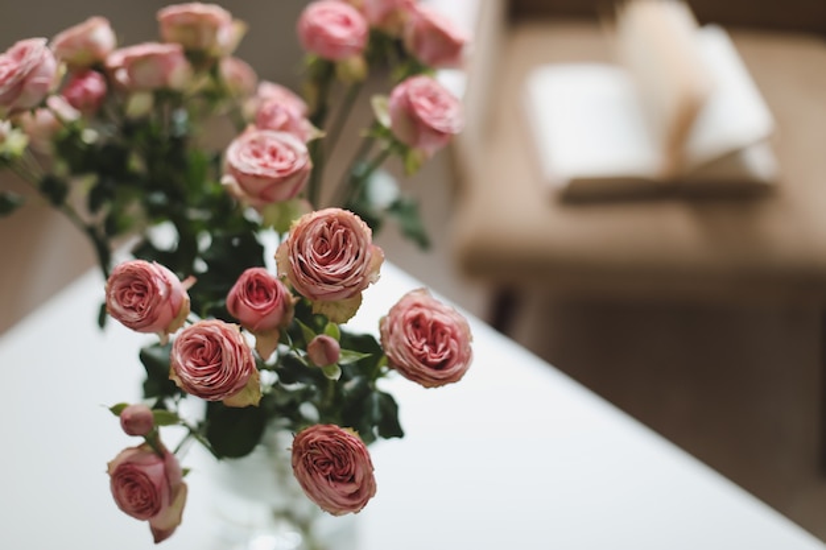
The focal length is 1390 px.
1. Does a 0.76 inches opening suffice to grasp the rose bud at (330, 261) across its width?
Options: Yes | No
No
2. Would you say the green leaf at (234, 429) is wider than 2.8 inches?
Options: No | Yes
No
